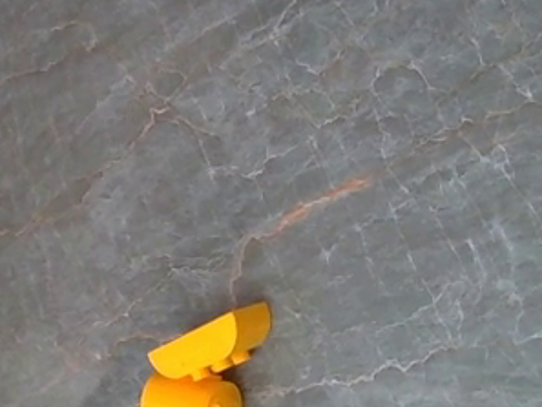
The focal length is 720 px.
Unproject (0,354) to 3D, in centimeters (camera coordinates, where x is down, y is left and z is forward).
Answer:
(11.2, 19.8, 49.9)

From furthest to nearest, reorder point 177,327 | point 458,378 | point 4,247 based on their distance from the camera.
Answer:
point 4,247 > point 177,327 > point 458,378

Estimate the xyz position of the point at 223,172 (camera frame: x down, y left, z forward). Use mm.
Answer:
(-16, 26, 381)

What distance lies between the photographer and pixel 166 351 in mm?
368

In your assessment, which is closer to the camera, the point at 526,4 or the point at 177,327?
the point at 526,4

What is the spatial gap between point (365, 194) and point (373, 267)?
1.33 inches

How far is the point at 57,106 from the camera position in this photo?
449mm

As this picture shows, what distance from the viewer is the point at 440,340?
0.32 metres

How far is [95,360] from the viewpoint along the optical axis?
0.44 meters

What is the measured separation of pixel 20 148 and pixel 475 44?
30.2 cm

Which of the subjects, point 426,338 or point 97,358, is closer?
point 426,338

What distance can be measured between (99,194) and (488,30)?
23.8cm

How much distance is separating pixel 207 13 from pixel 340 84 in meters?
0.09

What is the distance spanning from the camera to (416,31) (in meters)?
0.32

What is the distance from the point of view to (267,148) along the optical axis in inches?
14.42

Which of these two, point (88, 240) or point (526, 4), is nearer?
point (526, 4)

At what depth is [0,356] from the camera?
49.9cm

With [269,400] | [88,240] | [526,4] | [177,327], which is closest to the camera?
[526,4]

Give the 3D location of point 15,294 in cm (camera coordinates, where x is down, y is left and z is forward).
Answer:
(6.5, 18.1, 48.5)

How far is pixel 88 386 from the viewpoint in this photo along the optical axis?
17.68 inches

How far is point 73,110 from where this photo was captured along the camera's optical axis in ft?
1.45

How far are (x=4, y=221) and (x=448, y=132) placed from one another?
31.6cm

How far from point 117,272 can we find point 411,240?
18.6 cm
